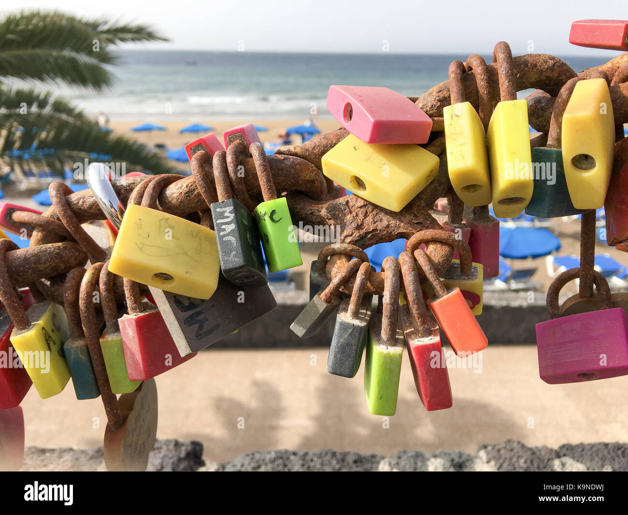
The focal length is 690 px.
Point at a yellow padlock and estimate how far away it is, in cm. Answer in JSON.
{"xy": [508, 143], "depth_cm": 24.6}
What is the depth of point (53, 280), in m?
0.30
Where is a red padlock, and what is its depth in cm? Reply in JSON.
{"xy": [422, 341], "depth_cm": 25.7}
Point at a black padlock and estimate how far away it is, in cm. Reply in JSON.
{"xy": [235, 233], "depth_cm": 25.4}
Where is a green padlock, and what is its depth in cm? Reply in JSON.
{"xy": [384, 346], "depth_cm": 26.2}
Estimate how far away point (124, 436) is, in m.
0.33
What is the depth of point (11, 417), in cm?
35.0
